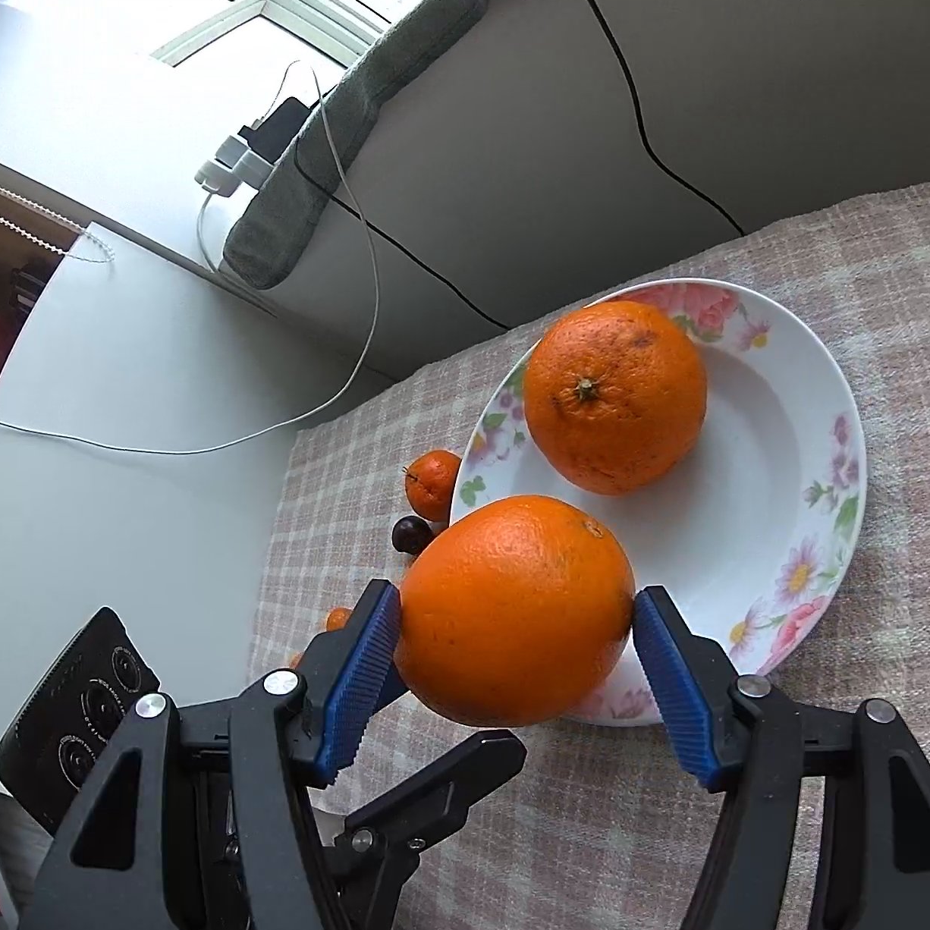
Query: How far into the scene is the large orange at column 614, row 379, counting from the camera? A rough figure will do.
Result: 15 cm
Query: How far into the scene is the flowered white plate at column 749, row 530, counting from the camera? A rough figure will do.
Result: 15 cm
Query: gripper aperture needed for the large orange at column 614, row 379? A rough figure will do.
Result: 7 cm
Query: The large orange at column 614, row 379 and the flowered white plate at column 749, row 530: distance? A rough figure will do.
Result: 7 cm
